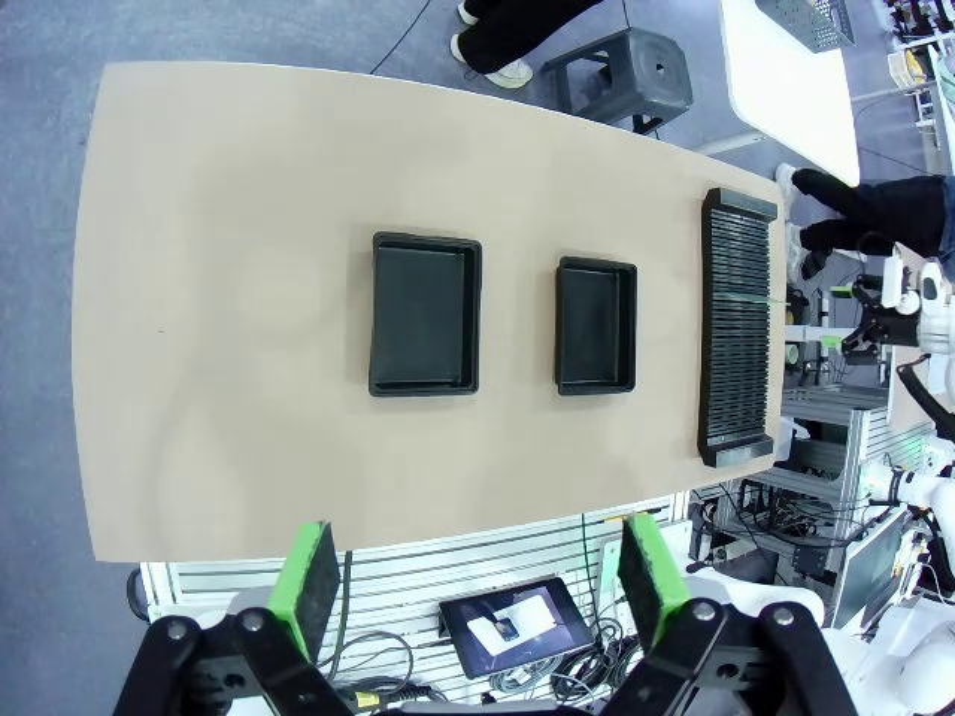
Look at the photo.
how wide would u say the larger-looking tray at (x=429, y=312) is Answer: Around 12.9 cm
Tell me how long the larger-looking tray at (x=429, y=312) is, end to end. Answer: Around 19.0 cm
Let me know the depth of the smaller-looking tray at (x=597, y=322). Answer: Around 77.1 cm
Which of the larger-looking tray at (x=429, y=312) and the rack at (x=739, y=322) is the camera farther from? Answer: The rack
